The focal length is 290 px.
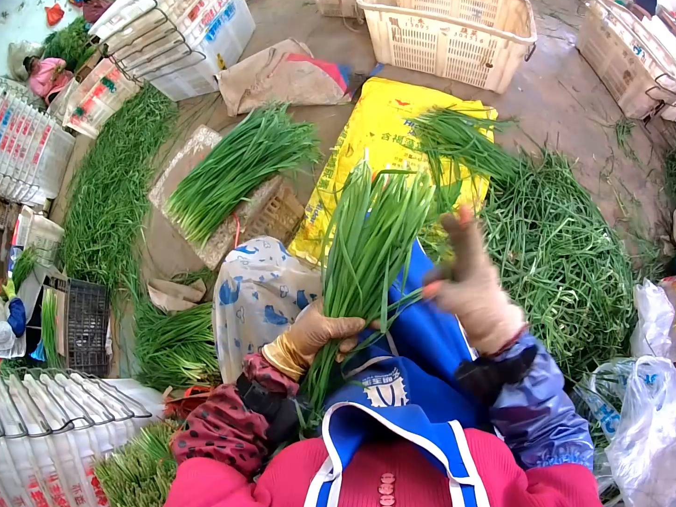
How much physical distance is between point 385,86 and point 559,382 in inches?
44.83

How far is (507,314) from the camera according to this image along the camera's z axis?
26.2cm

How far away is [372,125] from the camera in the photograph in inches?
39.02

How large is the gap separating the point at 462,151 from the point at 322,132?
55.2 centimetres

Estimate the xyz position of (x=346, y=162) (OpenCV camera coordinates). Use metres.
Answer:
(0.030, -0.326, 0.986)

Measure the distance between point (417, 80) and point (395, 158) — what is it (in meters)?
0.45

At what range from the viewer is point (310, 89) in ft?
3.44

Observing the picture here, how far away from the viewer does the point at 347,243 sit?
1.230 feet

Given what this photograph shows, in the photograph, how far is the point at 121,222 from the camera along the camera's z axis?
3.592 ft

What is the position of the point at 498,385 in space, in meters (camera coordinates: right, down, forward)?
(0.188, 0.156, 0.272)

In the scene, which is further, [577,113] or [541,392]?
[577,113]

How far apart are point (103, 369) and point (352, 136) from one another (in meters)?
1.61

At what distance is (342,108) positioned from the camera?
1.06m

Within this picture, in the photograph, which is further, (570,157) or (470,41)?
(570,157)

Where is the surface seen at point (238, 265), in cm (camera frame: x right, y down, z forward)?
(-17.7, 2.1, 48.6)

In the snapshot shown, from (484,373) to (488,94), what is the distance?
3.884 ft

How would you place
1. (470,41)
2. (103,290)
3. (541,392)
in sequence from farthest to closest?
1. (103,290)
2. (470,41)
3. (541,392)

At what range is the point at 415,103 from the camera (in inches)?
38.57

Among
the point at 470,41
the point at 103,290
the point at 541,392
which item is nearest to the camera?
the point at 541,392

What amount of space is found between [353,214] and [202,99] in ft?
4.39

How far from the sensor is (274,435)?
30.5 centimetres

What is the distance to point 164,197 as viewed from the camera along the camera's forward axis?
0.78m
